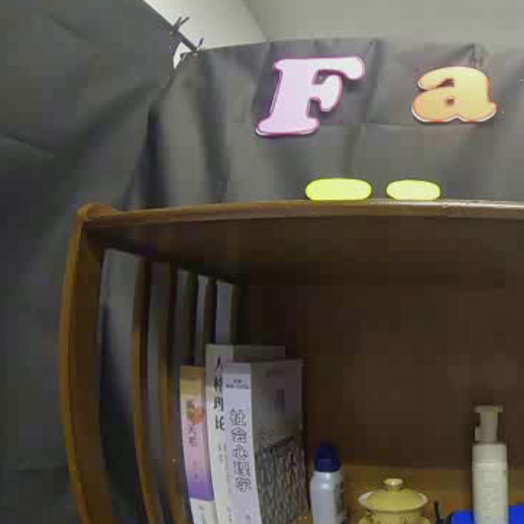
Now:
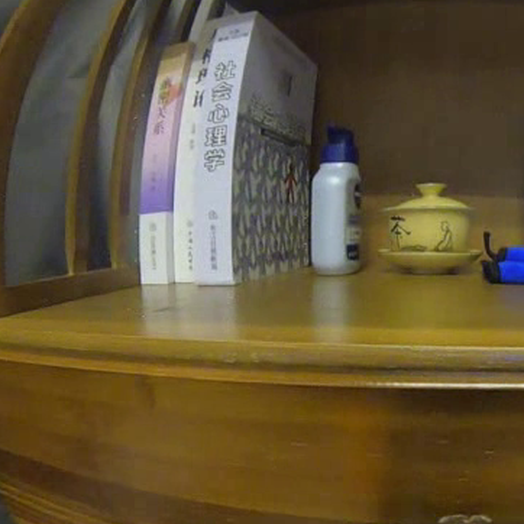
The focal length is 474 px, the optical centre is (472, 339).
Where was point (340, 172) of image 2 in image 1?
[329, 481]
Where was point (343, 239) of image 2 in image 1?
[335, 522]
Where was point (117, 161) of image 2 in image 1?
[167, 454]
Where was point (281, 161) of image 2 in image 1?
[284, 458]
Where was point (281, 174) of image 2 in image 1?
[286, 467]
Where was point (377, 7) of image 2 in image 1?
[345, 289]
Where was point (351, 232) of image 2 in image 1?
[340, 516]
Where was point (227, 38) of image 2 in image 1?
[233, 386]
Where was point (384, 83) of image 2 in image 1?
[355, 368]
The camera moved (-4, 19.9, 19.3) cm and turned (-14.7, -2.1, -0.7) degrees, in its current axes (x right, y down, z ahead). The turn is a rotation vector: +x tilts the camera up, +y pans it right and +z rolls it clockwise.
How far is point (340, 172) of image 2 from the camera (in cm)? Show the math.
Match in image 1: (329, 481)
Lens distortion: too large to triangulate
Estimated depth: about 34.9 cm
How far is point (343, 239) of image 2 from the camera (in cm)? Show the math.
Match in image 1: (335, 522)
Lens distortion: too large to triangulate
Estimated depth: about 36.5 cm
